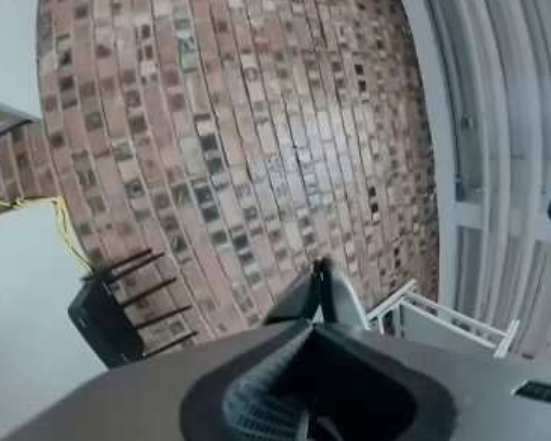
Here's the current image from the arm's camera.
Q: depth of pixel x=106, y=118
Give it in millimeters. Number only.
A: 639
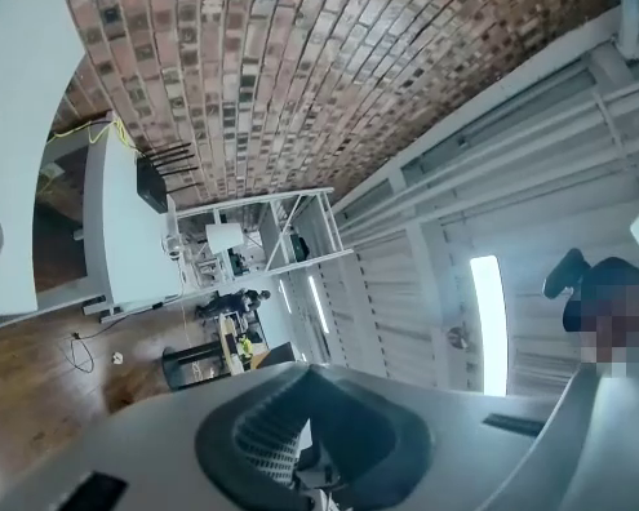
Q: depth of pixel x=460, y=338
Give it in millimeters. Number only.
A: 1524
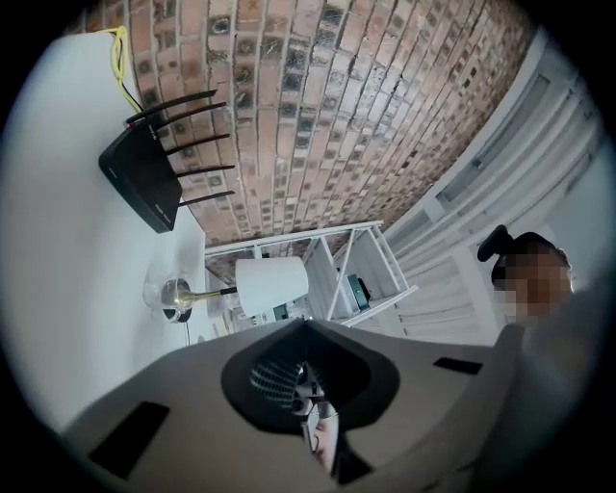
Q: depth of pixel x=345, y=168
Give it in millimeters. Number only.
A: 690
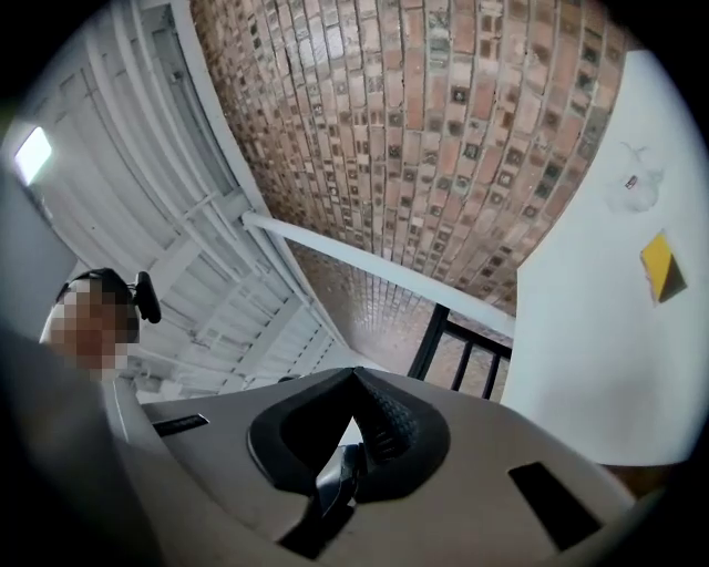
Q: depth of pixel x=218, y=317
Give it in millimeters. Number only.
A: 1989
